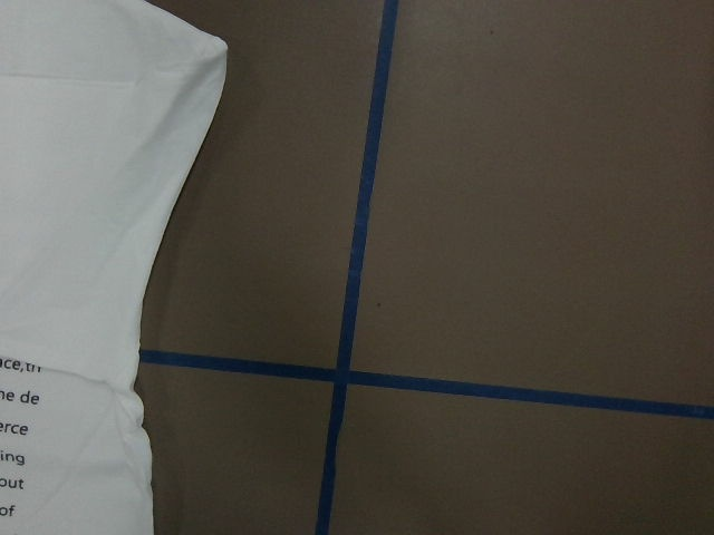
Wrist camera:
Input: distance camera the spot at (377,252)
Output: About 379 mm
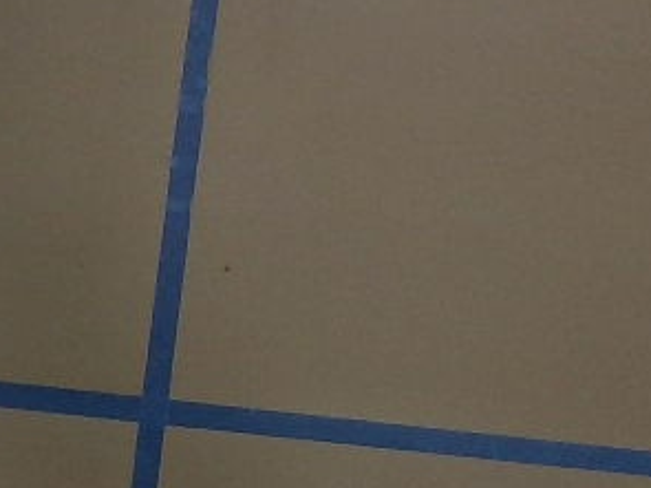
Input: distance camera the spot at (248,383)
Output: About 386 mm
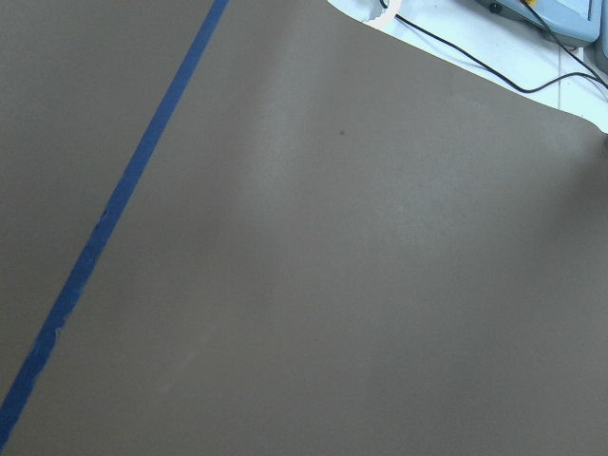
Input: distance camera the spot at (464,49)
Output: About 562 mm
